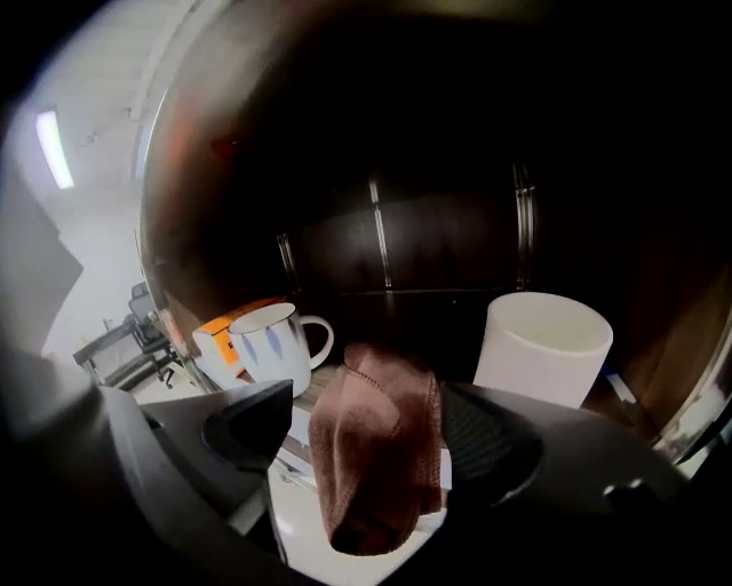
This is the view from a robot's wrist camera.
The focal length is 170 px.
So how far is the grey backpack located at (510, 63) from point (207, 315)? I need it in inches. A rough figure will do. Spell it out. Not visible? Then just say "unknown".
unknown
Estimate the camera's range to the orange-and-white box. I need it in inches. A rough figure will do. Spell it out. Not visible? Then just say "unknown".
Seven inches.
